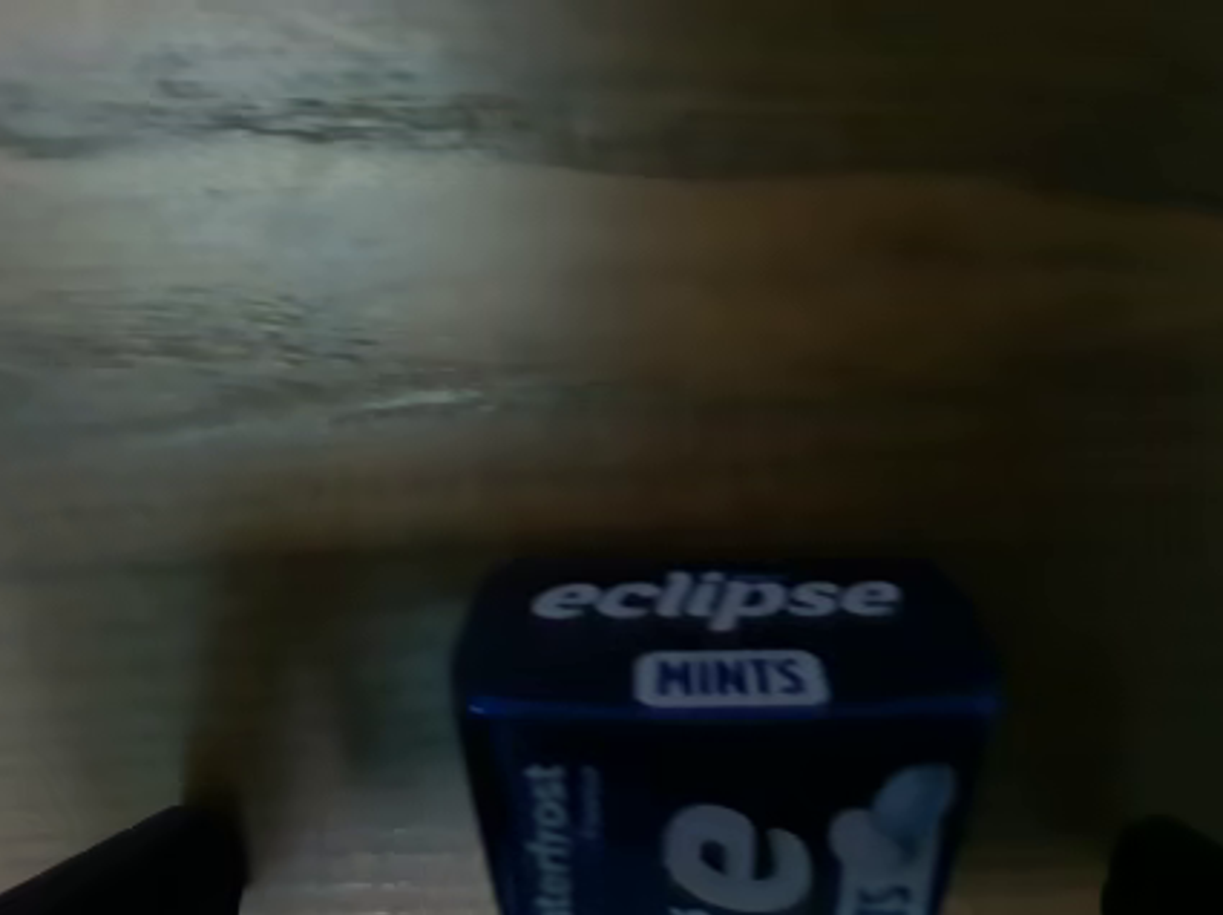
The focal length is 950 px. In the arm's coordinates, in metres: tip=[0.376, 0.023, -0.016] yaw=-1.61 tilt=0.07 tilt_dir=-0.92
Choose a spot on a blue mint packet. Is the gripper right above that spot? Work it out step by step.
Blue mint packet: pixel (726, 715)
Spot straight below the gripper: (682, 816)
Offset right in the image: about 0.001 m
Offset up in the image: about 0.031 m
Image right, in the arm's axes = (cos(yaw), sin(yaw)) = (cos(-1.61), sin(-1.61)) = (-0.039, -0.999)
Image up, in the arm's axes = (-sin(yaw), cos(yaw)) = (0.999, -0.039)
Move = offset right * image right + offset up * image up = 0.001 * (-0.039, -0.999) + 0.031 * (0.999, -0.039) = (0.031, -0.002) m
New position = tip + move = (0.376, 0.023) + (0.031, -0.002) = (0.407, 0.021) m
Length of the move = sqrt(0.031^2 + (-0.002)^2) = 0.031 m
Lined up (within 0.02 m)? 0.031 >= 0.02, so no
